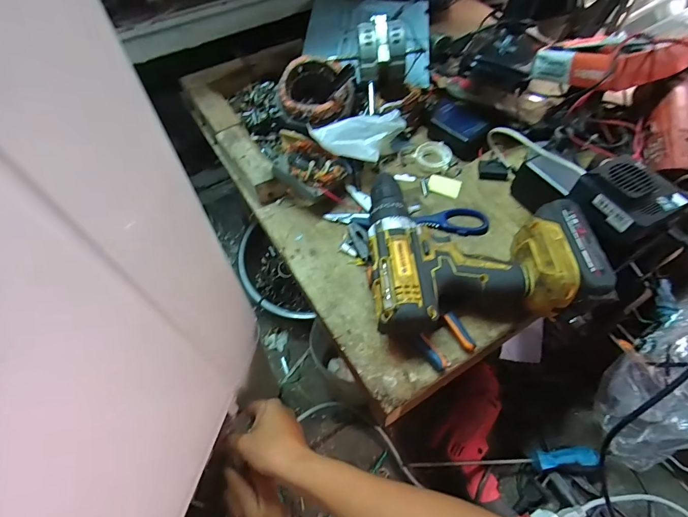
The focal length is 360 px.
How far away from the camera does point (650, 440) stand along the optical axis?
0.51 metres

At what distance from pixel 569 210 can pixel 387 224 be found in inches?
7.20

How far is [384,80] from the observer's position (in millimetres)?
523

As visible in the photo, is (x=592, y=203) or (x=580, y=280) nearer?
(x=580, y=280)

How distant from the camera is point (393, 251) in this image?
352mm

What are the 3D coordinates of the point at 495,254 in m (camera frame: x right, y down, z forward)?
(0.180, -0.005, 0.428)

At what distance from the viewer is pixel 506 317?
386mm

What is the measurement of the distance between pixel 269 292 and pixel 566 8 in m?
0.71

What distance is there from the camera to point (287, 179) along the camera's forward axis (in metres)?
0.45

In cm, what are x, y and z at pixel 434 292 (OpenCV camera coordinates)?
(8.6, 3.2, 34.0)

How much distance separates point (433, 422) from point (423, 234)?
0.39m

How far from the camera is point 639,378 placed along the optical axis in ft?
1.73

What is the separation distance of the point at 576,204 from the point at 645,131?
232 millimetres

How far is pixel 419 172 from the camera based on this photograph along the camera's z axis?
1.653 feet

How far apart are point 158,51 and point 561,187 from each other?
2.094 ft

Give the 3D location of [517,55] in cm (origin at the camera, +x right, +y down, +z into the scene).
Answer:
(28.3, -33.0, 58.7)

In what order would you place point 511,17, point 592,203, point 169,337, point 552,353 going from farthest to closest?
point 552,353 > point 511,17 > point 592,203 > point 169,337

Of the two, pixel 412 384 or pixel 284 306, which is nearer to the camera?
pixel 412 384

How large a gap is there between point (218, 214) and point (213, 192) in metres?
0.05

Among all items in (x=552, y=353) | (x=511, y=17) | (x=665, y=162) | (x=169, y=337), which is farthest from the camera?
(x=552, y=353)

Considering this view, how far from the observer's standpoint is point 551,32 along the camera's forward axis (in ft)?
2.45

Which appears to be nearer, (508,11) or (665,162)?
(665,162)

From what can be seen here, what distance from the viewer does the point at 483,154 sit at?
1.645ft
